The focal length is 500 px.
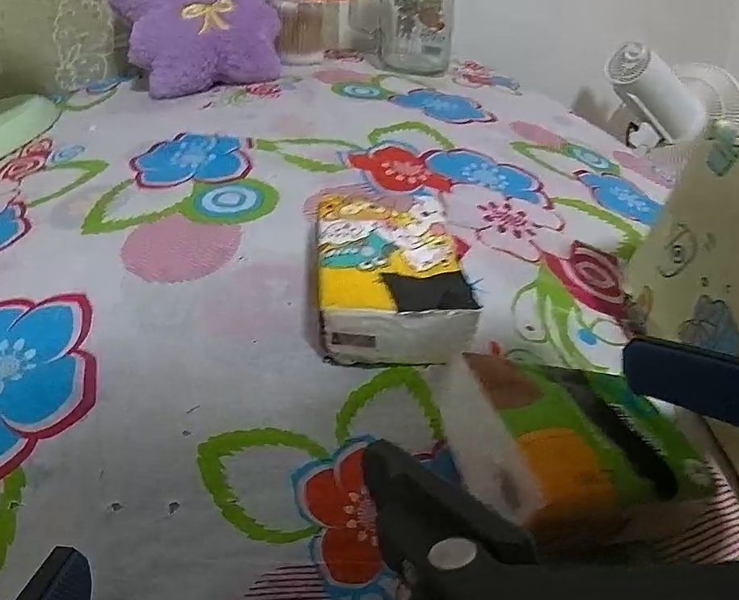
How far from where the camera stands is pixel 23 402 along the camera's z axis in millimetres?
134

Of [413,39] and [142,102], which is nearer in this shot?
[142,102]

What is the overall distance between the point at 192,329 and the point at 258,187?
10.9cm

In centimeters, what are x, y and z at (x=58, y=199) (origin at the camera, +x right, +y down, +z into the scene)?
(-17.0, -6.7, 24.1)

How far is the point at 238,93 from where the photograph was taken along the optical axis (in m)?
0.39

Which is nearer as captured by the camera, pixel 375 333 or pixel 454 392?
pixel 454 392

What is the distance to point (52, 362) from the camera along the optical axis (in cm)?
14.9

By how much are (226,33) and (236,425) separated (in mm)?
366

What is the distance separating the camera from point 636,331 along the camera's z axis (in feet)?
0.65

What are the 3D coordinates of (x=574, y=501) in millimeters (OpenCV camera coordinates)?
(44, 38, 91)

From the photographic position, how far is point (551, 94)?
0.75 meters

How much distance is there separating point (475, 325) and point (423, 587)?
10.5cm

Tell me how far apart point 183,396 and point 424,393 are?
7.6 cm

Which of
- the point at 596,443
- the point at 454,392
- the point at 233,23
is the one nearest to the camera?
the point at 596,443

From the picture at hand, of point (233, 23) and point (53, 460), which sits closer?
point (53, 460)

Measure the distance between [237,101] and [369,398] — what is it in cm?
30.8

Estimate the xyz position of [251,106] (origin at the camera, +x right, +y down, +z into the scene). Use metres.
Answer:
(-0.083, -0.154, 0.360)

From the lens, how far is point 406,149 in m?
0.31

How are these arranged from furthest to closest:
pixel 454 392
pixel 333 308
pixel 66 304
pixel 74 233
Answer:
1. pixel 74 233
2. pixel 66 304
3. pixel 333 308
4. pixel 454 392

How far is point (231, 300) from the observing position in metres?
0.18

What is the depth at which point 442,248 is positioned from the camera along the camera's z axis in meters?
0.18

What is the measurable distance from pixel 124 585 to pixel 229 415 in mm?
59

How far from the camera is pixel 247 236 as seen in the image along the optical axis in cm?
21.4
